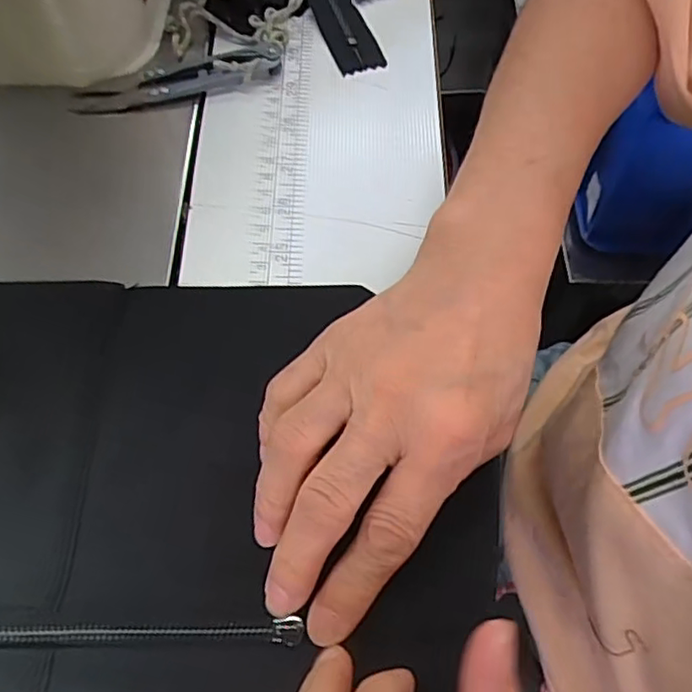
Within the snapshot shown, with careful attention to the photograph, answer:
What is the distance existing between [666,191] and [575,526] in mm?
357

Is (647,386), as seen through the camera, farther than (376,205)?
No

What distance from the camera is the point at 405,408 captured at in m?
0.190

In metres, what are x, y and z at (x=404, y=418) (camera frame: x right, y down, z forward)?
(0.018, 0.022, 0.191)

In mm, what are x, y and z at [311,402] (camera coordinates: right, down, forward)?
(-11, 18, 198)

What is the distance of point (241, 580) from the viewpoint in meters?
0.210

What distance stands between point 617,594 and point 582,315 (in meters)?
0.385

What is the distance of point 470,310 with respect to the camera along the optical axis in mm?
211

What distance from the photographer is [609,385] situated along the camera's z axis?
291 mm

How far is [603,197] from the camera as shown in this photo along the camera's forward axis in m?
0.541

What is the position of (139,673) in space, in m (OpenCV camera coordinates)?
(-0.065, 0.104, 0.196)

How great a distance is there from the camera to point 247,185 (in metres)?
0.290

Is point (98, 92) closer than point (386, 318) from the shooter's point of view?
No

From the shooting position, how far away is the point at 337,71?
0.325 meters

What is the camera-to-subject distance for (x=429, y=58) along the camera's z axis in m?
0.328

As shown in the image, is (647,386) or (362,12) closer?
(647,386)

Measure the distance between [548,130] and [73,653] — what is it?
10.03 inches

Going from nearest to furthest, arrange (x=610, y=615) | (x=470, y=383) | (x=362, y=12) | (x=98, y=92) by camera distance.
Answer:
(x=470, y=383), (x=610, y=615), (x=98, y=92), (x=362, y=12)

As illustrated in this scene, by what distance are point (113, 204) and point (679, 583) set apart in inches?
15.05

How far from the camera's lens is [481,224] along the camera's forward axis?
228mm

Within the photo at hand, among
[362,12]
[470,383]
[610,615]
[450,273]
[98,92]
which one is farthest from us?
[362,12]

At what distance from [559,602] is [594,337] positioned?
182 millimetres

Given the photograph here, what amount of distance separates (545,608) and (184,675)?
206mm
